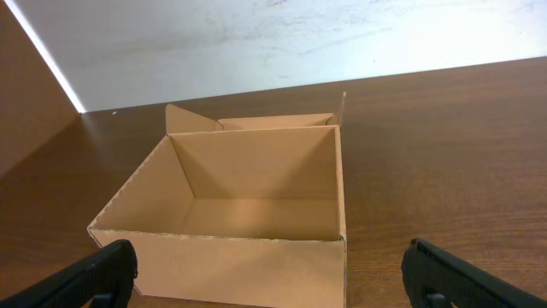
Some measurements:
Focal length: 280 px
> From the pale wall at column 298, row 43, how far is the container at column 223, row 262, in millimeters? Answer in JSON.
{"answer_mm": 483}
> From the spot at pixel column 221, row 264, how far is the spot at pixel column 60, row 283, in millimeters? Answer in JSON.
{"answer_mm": 157}
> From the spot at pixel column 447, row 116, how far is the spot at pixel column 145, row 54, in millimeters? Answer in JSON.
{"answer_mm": 601}
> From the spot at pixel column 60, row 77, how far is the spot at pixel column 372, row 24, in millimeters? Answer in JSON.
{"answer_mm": 710}
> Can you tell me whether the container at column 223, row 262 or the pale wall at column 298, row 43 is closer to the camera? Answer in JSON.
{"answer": "container"}
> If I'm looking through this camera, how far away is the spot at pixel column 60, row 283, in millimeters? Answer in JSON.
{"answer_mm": 63}
